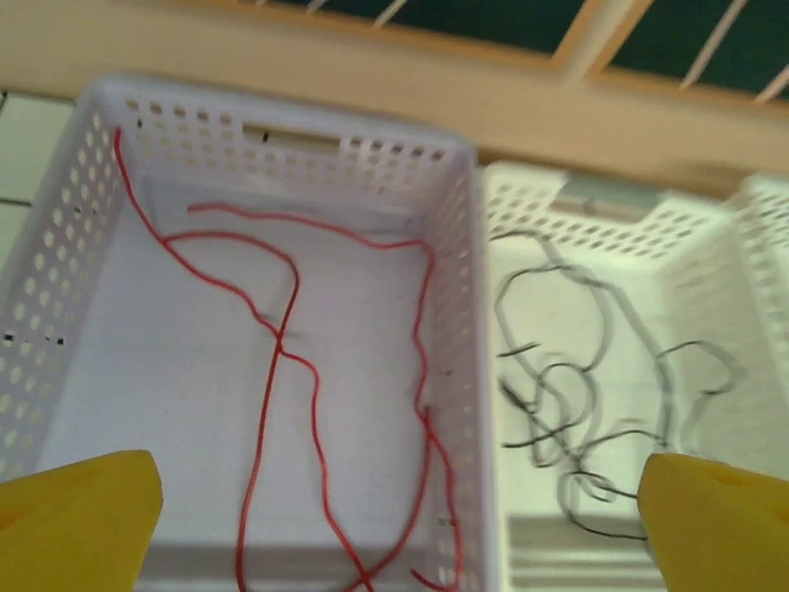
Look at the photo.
(1) How much more forward travel do the fingers need to be level with the white basket at pixel 127,354, in inches?
Solution: 7.6 inches
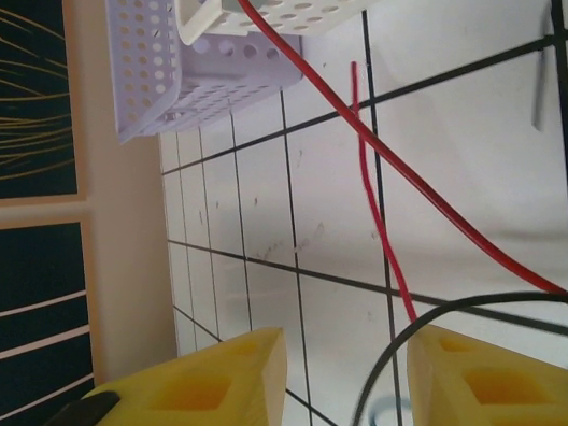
(2) How much more forward travel do the fingers need to be level with the lilac basket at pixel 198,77, in inches?
Solution: 6.6 inches
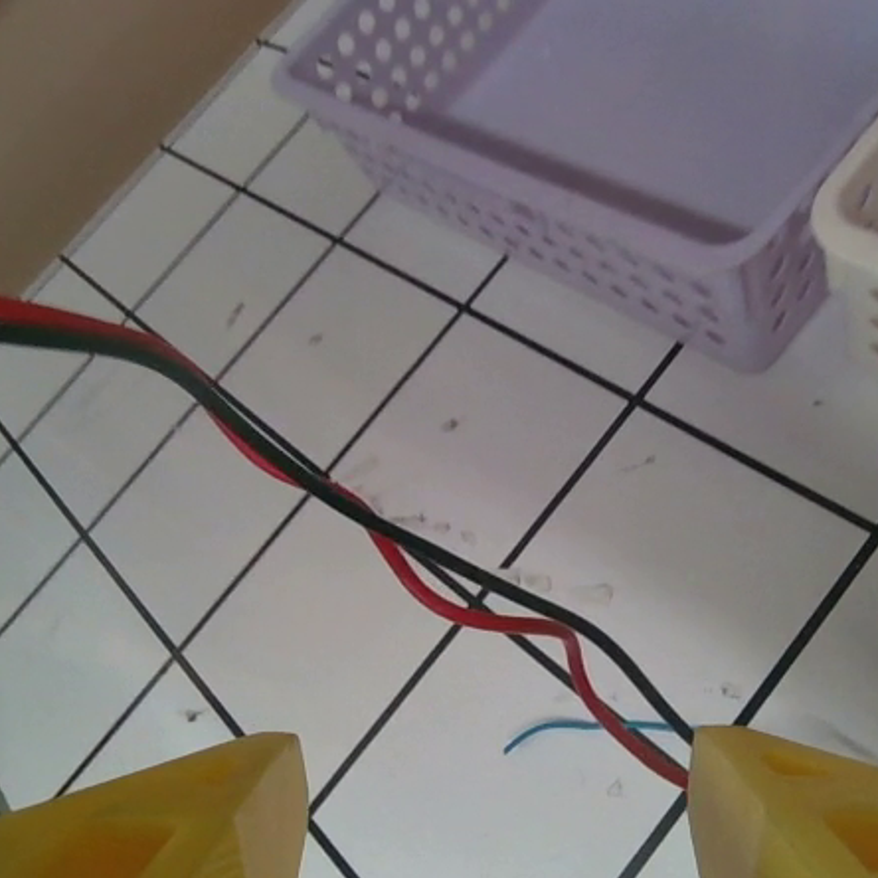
(3) How much more forward travel do the fingers need to be level with the lilac basket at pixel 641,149, in inches?
Solution: 12.5 inches
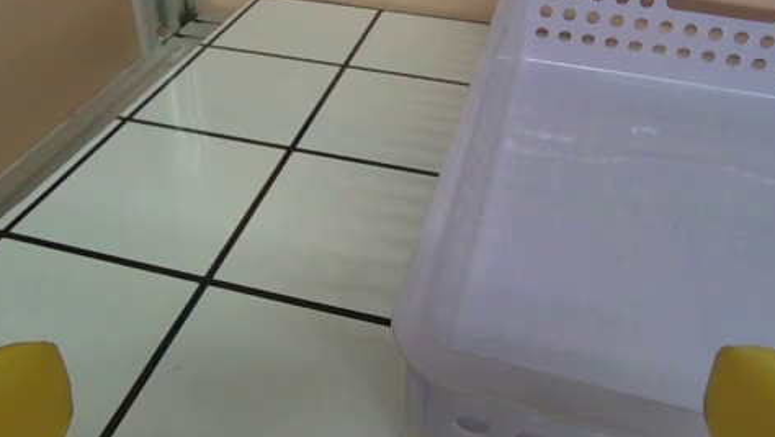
(4) How much more forward travel do the fingers need to be level with the white basket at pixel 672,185, in inches?
Solution: 8.4 inches
